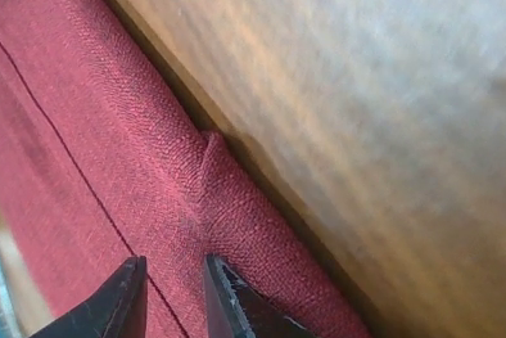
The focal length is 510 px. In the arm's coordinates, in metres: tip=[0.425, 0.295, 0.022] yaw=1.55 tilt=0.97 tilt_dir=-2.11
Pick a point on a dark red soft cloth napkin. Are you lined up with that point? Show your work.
Dark red soft cloth napkin: at (100, 175)
Going straight down, the gripper lands at: (194, 259)
Error right in the image ≈ -0.058 m
Error up in the image ≈ 0.008 m
Image right, in the arm's axes = (cos(yaw), sin(yaw)) = (cos(1.55), sin(1.55)) = (0.021, 1.000)
Image up, in the arm's axes = (-sin(yaw), cos(yaw)) = (-1.000, 0.021)
Move = error right × image right + error up × image up = -0.058 × (0.021, 1.000) + 0.008 × (-1.000, 0.021) = (-0.009, -0.058) m
Target = tip + move = (0.425, 0.295) + (-0.009, -0.058) = (0.416, 0.237) m
Length of the move = √((-0.009)² + (-0.058)²) = 0.059 m
Lined up (within 0.02 m)? 0.059 ≥ 0.02, so no
